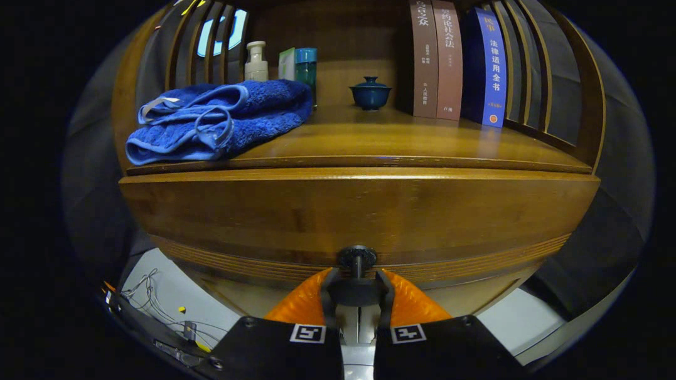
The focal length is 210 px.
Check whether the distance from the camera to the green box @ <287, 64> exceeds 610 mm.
nope

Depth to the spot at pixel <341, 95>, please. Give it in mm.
Estimated at 401 mm.

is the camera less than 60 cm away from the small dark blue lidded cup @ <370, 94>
yep

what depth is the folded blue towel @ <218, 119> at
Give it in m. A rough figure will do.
About 0.12 m.

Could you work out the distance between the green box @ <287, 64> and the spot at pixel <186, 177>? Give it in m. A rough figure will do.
~0.29 m

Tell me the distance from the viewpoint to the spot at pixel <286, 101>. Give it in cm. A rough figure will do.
That's 19 cm.

